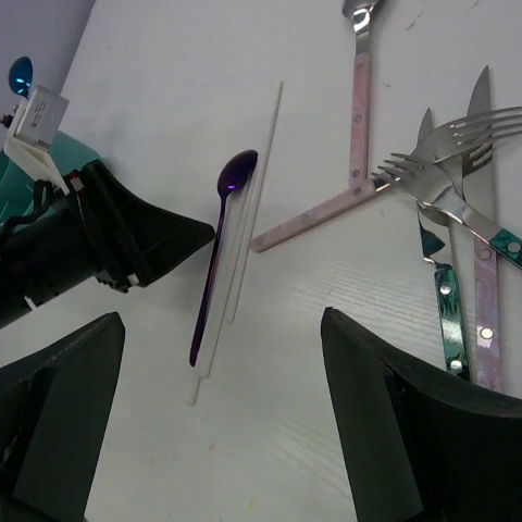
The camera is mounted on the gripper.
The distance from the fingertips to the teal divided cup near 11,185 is 444 mm.
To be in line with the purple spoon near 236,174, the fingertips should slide 6 mm right.
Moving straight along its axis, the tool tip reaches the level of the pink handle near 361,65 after 259 mm.
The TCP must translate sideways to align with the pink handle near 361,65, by 106 mm right.
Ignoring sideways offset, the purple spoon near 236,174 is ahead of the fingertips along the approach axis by 235 mm.
